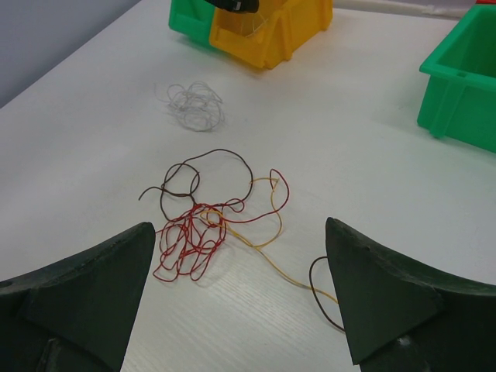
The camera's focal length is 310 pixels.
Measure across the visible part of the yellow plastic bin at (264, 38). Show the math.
Physical span ~ 16.2 cm
Edge pixels: (210, 34), (315, 34)
Span in pixels = 315 - 210 = 105 px
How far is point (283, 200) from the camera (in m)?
0.327
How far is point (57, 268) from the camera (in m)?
0.088
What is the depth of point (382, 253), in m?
0.097
